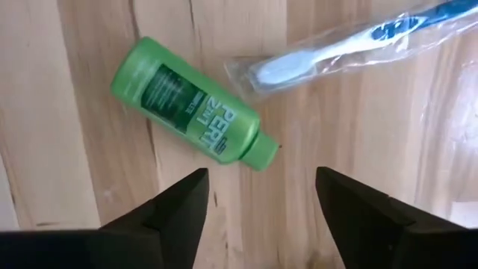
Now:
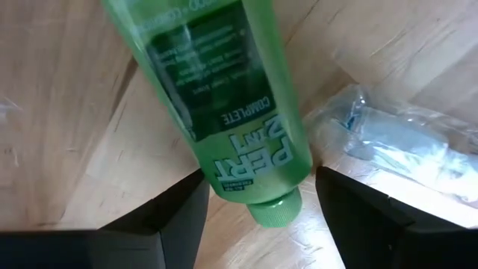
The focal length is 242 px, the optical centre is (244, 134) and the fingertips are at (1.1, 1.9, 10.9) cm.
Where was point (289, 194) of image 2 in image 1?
[258, 131]
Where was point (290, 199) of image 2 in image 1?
[261, 132]
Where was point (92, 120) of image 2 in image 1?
[146, 161]
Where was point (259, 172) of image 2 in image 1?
[224, 130]
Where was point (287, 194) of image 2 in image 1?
[257, 132]
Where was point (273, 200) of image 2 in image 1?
[252, 142]
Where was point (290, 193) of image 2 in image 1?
[258, 130]
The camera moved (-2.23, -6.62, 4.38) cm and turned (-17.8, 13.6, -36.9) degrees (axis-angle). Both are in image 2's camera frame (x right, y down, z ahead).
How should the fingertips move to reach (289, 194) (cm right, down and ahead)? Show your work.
In image 1: (258, 131)
Lens distortion: small
With the camera's turn undone = (258, 131) rotated by (17.8, -13.6, 36.9) degrees = (227, 49)
Parallax in y = 49 - 194 = -145 px
Pixels from centre = 49 - 134 = -85 px
Depth = (focal length * move down - pixels from centre * move ahead) / parallax = (242 * (-6.62) - (-85) * 4.38) / (-145) = (-1602.04 - (-372.3)) / (-145) = -1229.74 / (-145) = 8.5 cm
Right of the camera = (x - centre x) * depth / focal length = (289 - 244) * 8.5 / 242 = 1.6 cm
Down from the camera = (y - centre y) * depth / focal length = (194 - 134) * 8.5 / 242 = 2.1 cm
Offset = (right, down, depth) - fingertips = (1.6, 2.1, 8.5) - (1.1, 1.9, 10.9) = (0.5, 0.2, -2.4) cm
Between the fingers? yes
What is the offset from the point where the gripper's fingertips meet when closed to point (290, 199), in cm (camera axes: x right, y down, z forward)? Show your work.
In image 1: (261, 132)
Lens distortion: small
With the camera's turn undone = (261, 132) rotated by (17.8, -13.6, 36.9) degrees = (229, 52)
Parallax in y = 52 - 199 = -147 px
Pixels from centre = 52 - 134 = -82 px
Depth = (focal length * move down - pixels from centre * move ahead) / parallax = (242 * (-6.62) - (-82) * 4.38) / (-147) = (-1602.04 - (-359.16)) / (-147) = -1242.88 / (-147) = 8.5 cm
Right of the camera = (x - centre x) * depth / focal length = (290 - 244) * 8.5 / 242 = 1.6 cm
Down from the camera = (y - centre y) * depth / focal length = (199 - 134) * 8.5 / 242 = 2.3 cm
Offset = (right, down, depth) - fingertips = (1.6, 2.3, 8.5) - (1.1, 1.9, 10.9) = (0.5, 0.4, -2.4) cm
Between the fingers? yes
